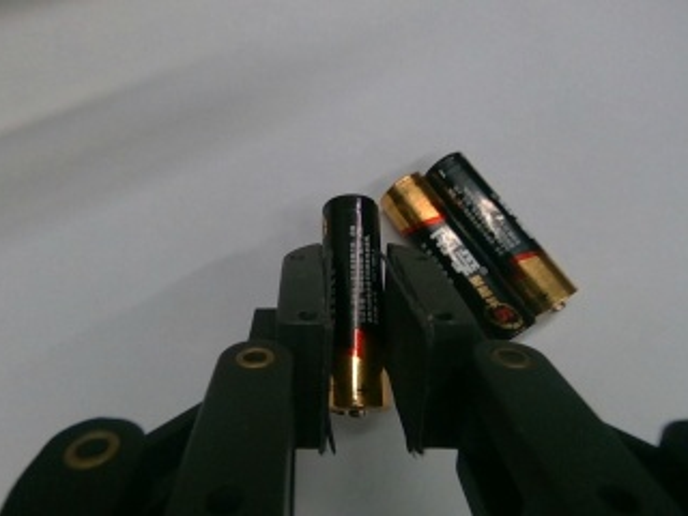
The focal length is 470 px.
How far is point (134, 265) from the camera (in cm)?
12.0
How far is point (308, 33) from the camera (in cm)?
16.1
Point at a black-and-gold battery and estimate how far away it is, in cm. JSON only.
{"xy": [351, 209], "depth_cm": 9.8}
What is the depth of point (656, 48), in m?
0.18
